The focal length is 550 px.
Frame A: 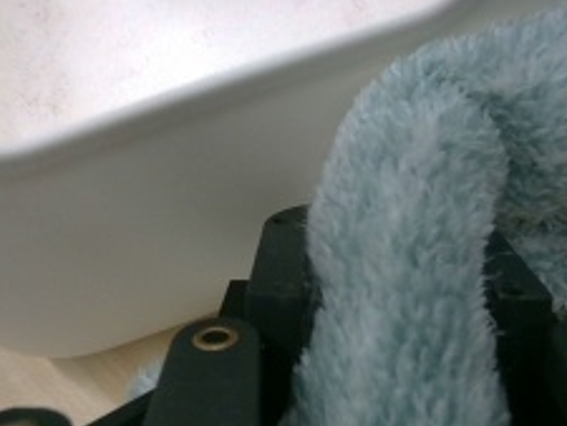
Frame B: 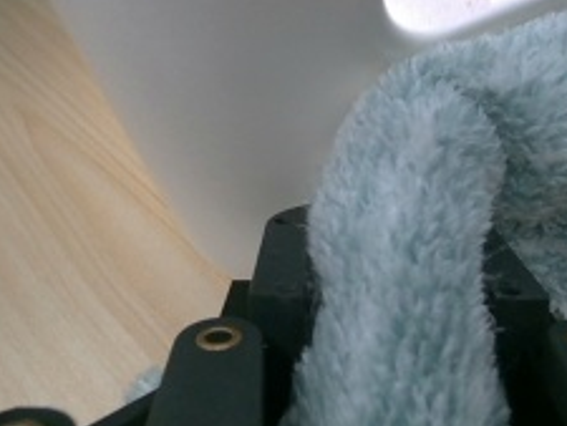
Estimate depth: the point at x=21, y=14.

About 0.27 meters.

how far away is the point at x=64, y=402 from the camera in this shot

Its depth is about 0.16 meters.

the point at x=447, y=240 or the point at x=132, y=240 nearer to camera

The point at x=447, y=240 is the nearer one.

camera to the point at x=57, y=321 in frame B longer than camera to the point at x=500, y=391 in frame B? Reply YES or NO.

YES

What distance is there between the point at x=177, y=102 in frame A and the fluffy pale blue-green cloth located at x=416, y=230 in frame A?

~0.04 meters

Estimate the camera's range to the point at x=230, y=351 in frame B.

Close to 0.07 meters.

